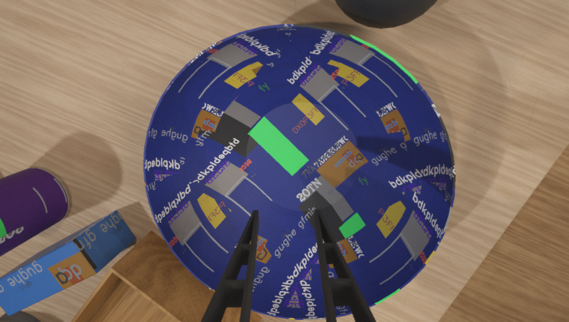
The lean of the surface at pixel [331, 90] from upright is 48 deg.
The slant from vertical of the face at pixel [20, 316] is 0 deg.
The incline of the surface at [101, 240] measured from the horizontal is 90 deg.
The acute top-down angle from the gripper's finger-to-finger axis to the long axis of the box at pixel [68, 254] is 29 deg.
